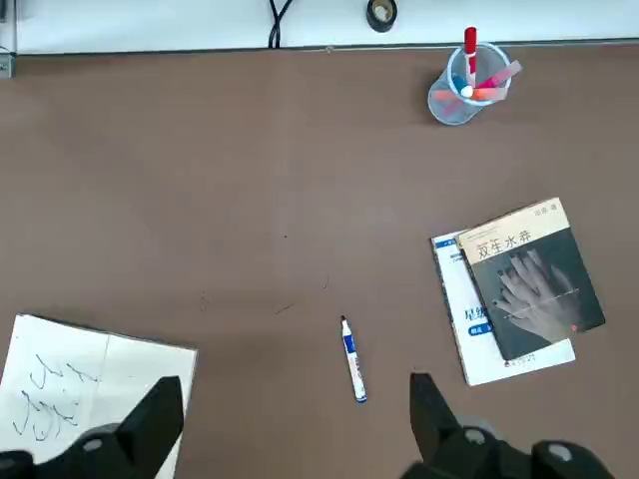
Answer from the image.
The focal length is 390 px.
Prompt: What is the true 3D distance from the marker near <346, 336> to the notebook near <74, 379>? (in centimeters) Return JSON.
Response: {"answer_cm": 42.4}

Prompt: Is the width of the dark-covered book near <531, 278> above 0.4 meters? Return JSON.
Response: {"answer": false}

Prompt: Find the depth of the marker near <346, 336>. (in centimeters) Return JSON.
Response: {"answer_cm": 60.0}

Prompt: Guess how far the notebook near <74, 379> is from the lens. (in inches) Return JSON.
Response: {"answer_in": 23.2}

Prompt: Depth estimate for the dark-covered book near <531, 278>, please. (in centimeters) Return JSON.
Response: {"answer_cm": 58.5}

